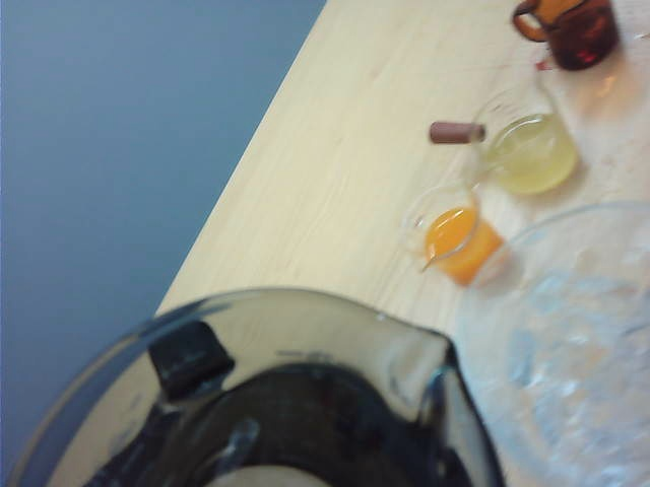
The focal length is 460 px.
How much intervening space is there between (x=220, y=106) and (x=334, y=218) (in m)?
0.273

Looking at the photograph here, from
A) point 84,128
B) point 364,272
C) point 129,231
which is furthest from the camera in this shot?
point 129,231

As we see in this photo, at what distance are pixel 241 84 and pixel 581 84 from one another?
1.451 ft

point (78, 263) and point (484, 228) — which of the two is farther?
point (78, 263)

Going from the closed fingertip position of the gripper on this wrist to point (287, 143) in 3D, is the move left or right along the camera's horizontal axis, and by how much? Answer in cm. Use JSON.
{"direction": "left", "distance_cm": 5.1}

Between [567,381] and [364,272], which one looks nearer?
[567,381]

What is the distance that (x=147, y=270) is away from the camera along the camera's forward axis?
24.42 inches

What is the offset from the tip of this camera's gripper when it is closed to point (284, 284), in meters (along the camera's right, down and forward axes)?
(-0.043, 0.005, 0.394)

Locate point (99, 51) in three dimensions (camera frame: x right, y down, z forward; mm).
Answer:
(-267, -221, 527)

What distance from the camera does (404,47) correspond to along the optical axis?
0.539 meters

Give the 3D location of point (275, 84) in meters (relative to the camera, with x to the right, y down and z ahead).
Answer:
(-0.086, -0.238, 0.686)

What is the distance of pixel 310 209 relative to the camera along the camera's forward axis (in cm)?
51.7

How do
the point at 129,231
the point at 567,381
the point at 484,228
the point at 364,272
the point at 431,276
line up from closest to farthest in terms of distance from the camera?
the point at 567,381, the point at 484,228, the point at 431,276, the point at 364,272, the point at 129,231

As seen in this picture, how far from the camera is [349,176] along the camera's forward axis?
50.0 centimetres

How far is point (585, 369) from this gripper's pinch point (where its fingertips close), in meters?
0.246

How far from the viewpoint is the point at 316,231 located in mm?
493

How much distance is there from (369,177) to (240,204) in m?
0.215

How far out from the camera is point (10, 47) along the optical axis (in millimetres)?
474

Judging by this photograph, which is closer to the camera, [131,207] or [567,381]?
[567,381]

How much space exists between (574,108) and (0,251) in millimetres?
586

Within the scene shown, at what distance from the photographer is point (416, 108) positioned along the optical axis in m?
0.478

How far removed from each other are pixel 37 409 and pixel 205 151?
1.270 feet

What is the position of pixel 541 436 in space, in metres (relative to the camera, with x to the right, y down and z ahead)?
(0.125, 0.115, 0.277)

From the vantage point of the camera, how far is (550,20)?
0.348m

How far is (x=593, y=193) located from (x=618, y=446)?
165 millimetres

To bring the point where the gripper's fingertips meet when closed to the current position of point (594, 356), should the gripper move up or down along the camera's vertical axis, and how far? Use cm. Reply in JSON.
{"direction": "down", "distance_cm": 2.9}

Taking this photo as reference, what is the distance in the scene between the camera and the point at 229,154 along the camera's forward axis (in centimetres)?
66.1
